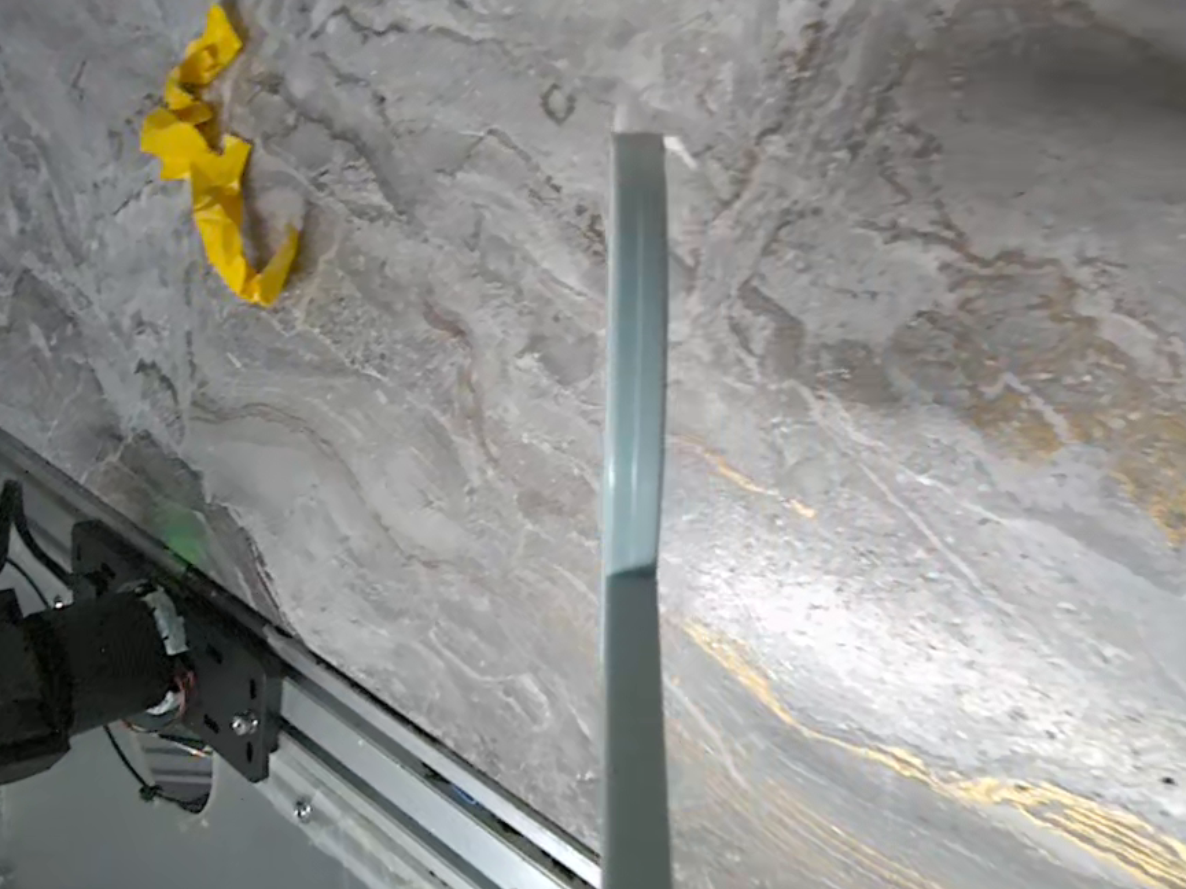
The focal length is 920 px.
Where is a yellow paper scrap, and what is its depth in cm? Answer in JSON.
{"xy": [183, 140], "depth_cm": 42.1}
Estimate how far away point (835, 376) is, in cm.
26.8
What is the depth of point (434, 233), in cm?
35.5
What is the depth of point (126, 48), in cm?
45.8
